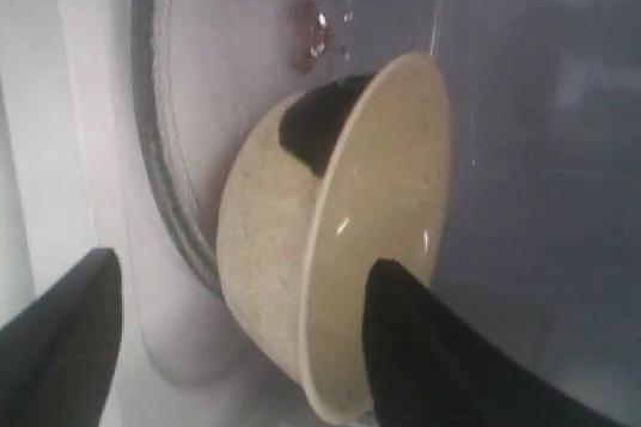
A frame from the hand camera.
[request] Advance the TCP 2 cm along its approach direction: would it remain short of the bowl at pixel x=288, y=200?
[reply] yes
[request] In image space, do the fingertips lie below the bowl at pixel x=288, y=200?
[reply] yes
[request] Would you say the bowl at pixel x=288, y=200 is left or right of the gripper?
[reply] right
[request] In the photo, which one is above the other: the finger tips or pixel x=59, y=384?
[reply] the finger tips
